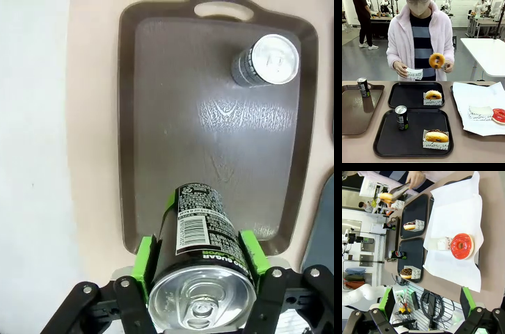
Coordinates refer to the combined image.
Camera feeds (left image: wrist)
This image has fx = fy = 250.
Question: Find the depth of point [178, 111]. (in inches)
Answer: It's 14.1 in away.

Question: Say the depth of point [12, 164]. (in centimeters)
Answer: Estimated at 41.2 cm.

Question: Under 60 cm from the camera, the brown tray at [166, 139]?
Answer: Yes

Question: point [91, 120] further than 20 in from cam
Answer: No

